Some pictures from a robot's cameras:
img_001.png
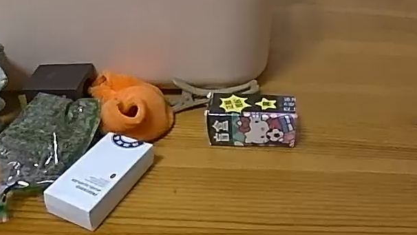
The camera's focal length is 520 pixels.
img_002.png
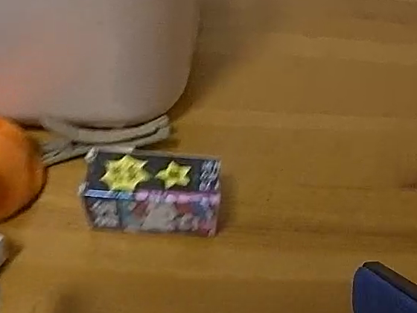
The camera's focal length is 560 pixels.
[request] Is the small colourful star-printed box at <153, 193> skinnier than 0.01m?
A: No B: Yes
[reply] A
